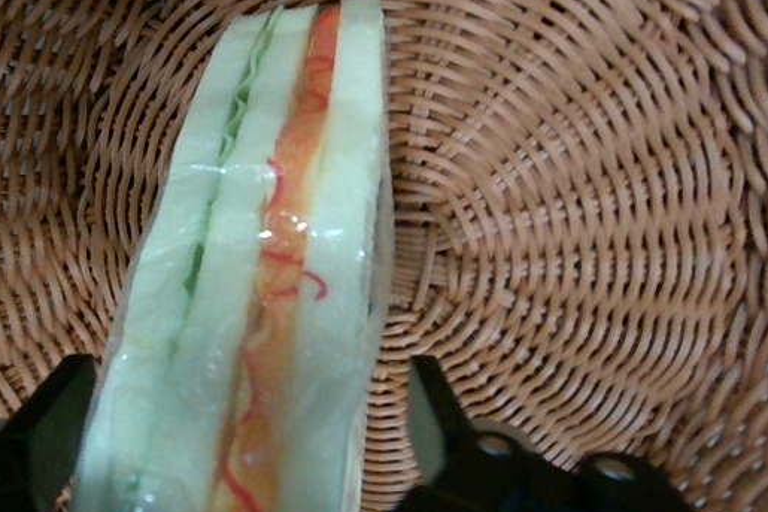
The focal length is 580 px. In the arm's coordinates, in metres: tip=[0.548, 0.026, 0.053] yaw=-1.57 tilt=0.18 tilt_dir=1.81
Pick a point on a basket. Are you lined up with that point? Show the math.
Basket: pixel (562, 115)
Spot straight below the gripper: (283, 309)
Offset right in the picture: about 0.086 m
Offset up in the picture: about 0.069 m
Picture right, in the arm's axes = (cos(yaw), sin(yaw)) = (cos(-1.57), sin(-1.57)) = (0.001, -1.000)
Picture up, in the arm's axes = (-sin(yaw), cos(yaw)) = (1.000, 0.001)
Move = offset right * picture right + offset up * picture up = 0.086 * (0.001, -1.000) + 0.069 * (1.000, 0.001) = (0.069, -0.086) m
Target = tip + move = (0.548, 0.026) + (0.069, -0.086) = (0.617, -0.060) m
Distance to move = sqrt(0.069^2 + (-0.086)^2) = 0.110 m
Lined up (within 0.02 m)? 0.110 >= 0.02, so no
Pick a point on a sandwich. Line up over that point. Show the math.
Sandwich: pixel (266, 266)
Spot straight below the gripper: (283, 309)
Offset right in the picture: about 0.011 m, ignoring height (the point only appears left of the landing spot because of the viewpoint)
Offset up in the picture: about 0.043 m
Picture right, in the arm's axes = (cos(yaw), sin(yaw)) = (cos(-1.57), sin(-1.57)) = (0.001, -1.000)
Picture up, in the arm's axes = (-sin(yaw), cos(yaw)) = (1.000, 0.001)
Move = offset right * picture right + offset up * picture up = 0.011 * (0.001, -1.000) + 0.043 * (1.000, 0.001) = (0.043, -0.011) m
Target = tip + move = (0.548, 0.026) + (0.043, -0.011) = (0.591, 0.015) m
Distance to move = sqrt(0.043^2 + (-0.011)^2) = 0.044 m
Lined up to begin with (within 0.02 m)? 0.044 >= 0.02, so no
